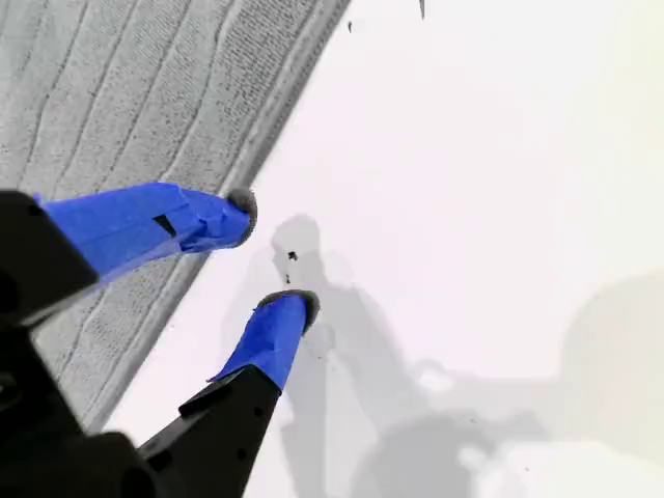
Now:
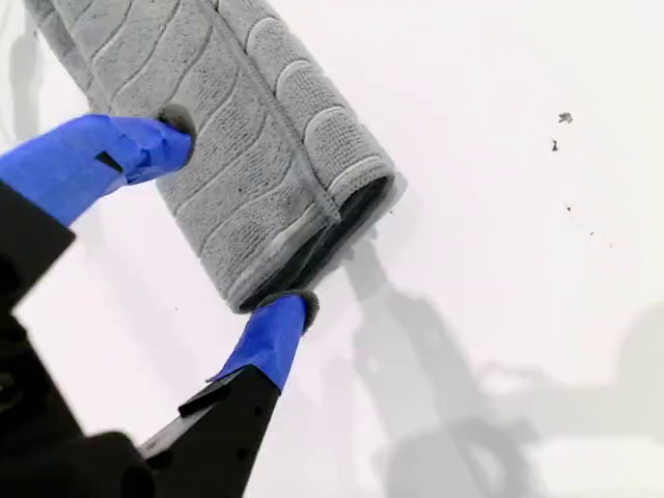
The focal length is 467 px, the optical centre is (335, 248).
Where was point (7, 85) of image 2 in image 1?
out of view
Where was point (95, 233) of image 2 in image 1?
out of view
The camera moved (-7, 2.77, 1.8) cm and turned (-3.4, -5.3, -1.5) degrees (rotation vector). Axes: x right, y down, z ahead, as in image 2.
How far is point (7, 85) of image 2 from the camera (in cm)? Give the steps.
In image 1: out of view, so can't triangulate
Depth by eye ≈ 33.8 cm
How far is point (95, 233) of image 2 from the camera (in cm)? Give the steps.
In image 1: out of view, so can't triangulate
Depth by eye ≈ 28.6 cm
